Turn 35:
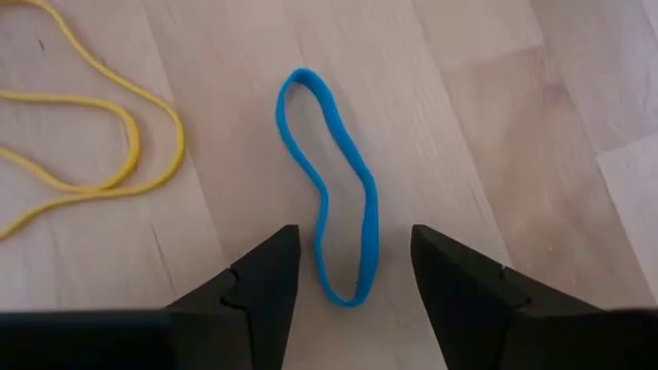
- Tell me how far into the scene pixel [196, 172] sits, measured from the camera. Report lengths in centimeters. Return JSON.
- {"result_cm": 11.0}
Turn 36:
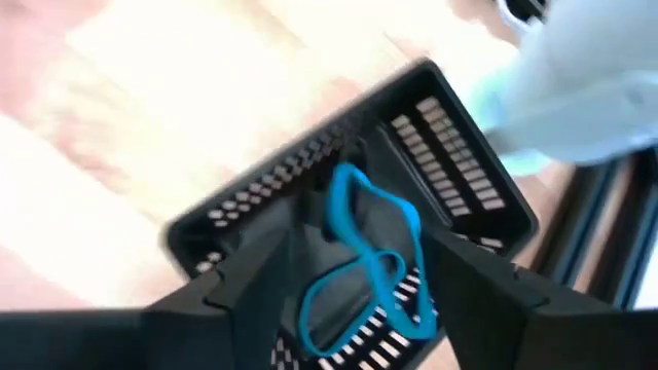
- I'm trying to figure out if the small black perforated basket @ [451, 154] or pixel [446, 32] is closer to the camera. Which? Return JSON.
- {"result": "small black perforated basket @ [451, 154]"}
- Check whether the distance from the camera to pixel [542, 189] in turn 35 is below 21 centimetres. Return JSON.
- {"result": true}
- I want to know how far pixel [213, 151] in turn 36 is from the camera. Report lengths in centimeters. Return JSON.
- {"result_cm": 18.8}
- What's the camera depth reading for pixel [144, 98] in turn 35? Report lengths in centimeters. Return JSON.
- {"result_cm": 11.1}
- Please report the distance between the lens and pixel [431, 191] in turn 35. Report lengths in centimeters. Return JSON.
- {"result_cm": 11.8}
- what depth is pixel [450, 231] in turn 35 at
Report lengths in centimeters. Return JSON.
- {"result_cm": 11.7}
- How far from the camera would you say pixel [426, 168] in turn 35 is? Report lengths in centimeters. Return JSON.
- {"result_cm": 11.9}
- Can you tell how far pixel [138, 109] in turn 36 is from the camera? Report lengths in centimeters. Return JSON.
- {"result_cm": 17.9}
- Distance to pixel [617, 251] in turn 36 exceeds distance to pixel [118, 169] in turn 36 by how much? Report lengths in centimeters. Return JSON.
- {"result_cm": 8.4}
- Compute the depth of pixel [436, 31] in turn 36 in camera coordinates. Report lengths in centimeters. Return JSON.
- {"result_cm": 24.9}
